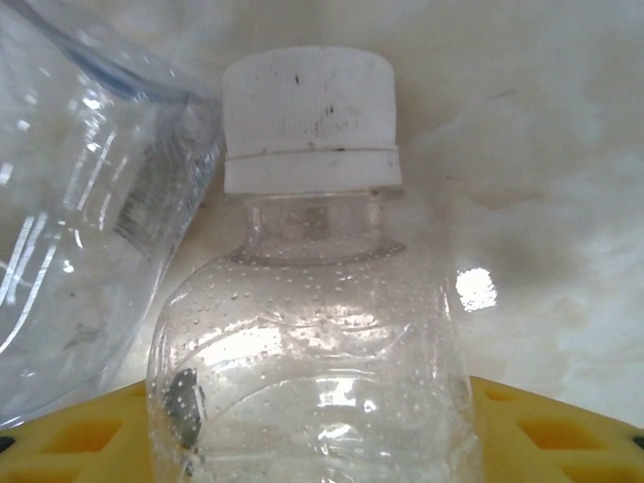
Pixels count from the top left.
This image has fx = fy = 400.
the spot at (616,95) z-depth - 4.0 in
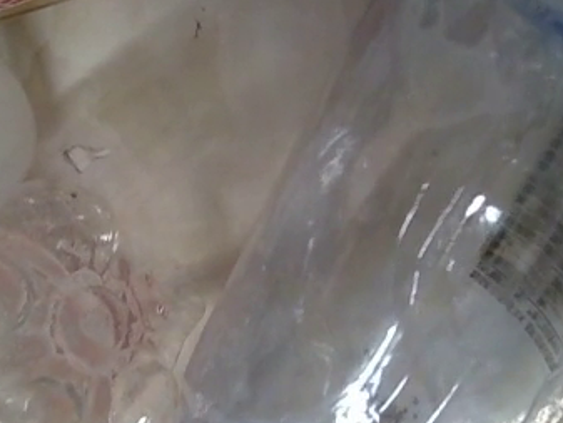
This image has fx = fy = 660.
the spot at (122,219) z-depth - 6.8 in
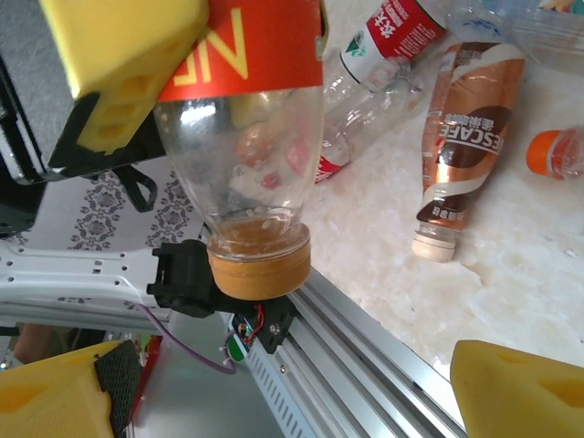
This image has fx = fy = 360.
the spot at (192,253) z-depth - 17.8 in
